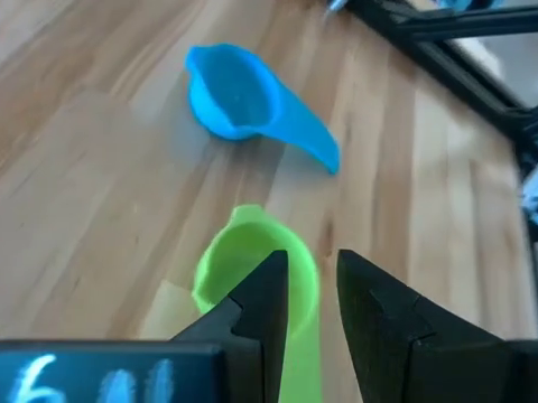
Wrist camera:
### For alignment with the green cup located at column 246, row 260, would you move the gripper left or right? Tell me briefly.
Should be left.

### After going 5cm forward, am I still short of the green cup located at column 246, row 260?
yes

